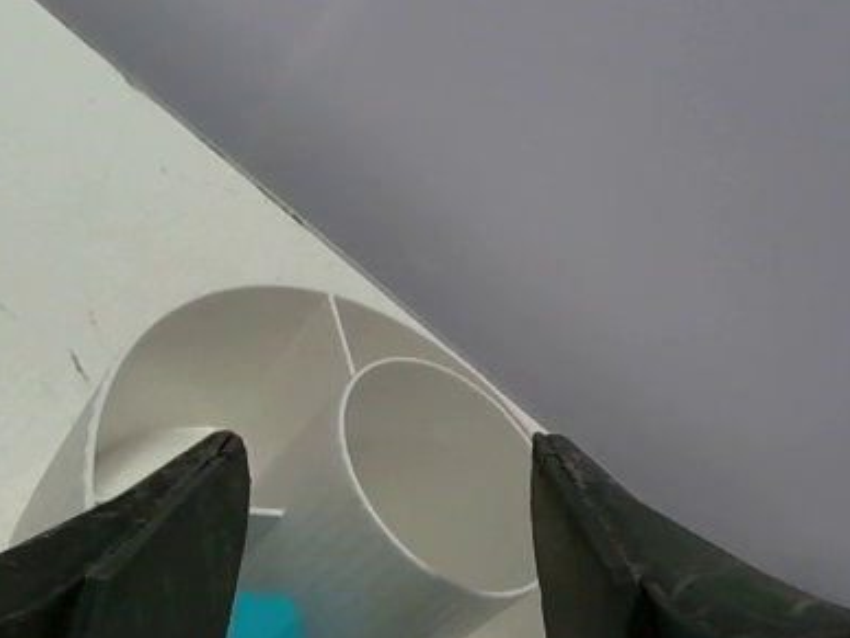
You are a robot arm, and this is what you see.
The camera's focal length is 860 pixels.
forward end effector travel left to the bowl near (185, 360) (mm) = 63
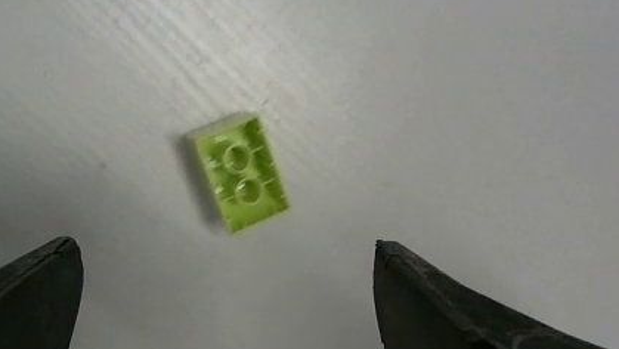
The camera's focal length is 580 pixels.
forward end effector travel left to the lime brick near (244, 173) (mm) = 91
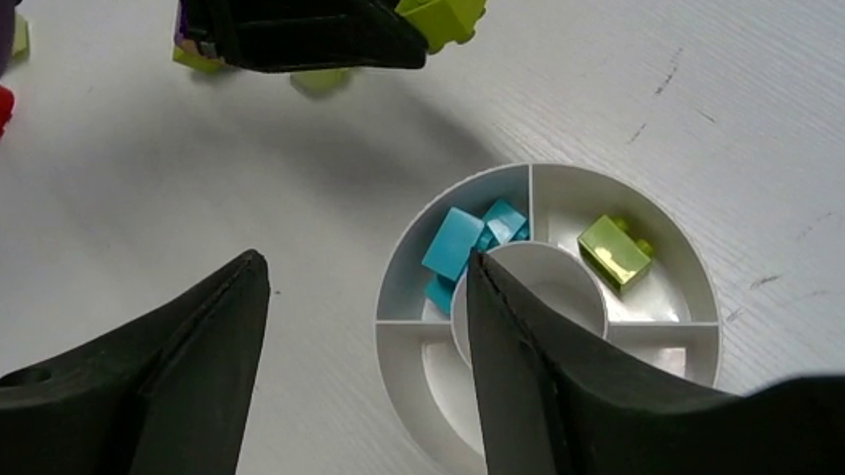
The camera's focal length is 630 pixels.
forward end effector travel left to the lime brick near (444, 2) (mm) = 134
